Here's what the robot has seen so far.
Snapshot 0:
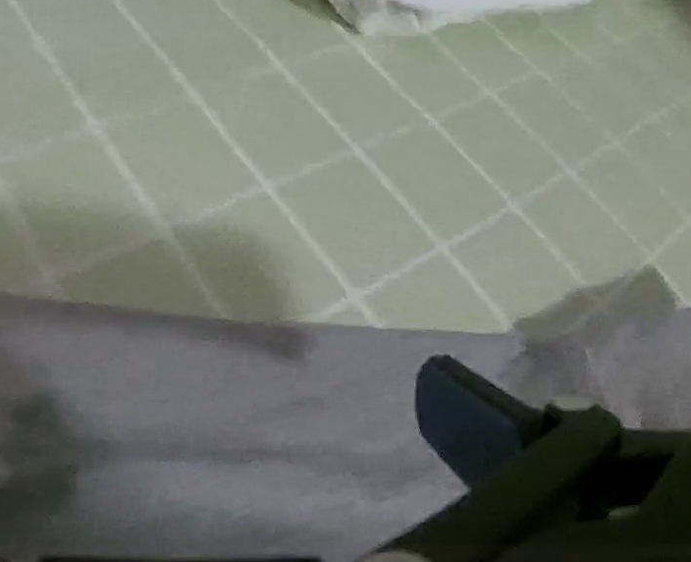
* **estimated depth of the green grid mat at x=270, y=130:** 24.1 cm
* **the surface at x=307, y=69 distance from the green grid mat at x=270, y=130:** 3.9 cm
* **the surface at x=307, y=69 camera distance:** 26.5 cm
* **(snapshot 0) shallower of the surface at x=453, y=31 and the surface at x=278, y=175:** the surface at x=278, y=175
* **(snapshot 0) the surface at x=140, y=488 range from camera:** 16.3 cm
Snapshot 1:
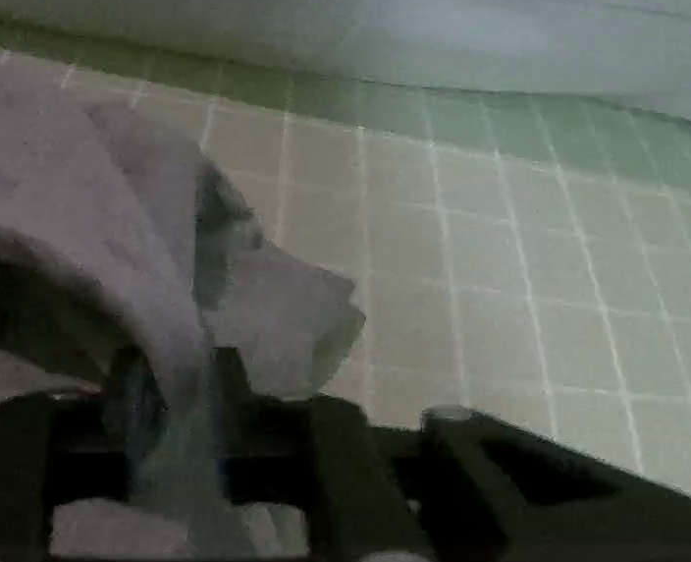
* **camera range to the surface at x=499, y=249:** 34.9 cm
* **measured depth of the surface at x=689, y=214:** 41.2 cm
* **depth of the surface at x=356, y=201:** 34.6 cm
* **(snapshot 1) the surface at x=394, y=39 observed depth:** 35.8 cm
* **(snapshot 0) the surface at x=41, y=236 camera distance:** 19.4 cm
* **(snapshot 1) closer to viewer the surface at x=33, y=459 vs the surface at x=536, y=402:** the surface at x=33, y=459
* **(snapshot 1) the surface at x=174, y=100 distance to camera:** 36.2 cm
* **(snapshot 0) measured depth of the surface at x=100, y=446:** 16.6 cm
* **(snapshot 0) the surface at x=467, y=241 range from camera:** 23.8 cm
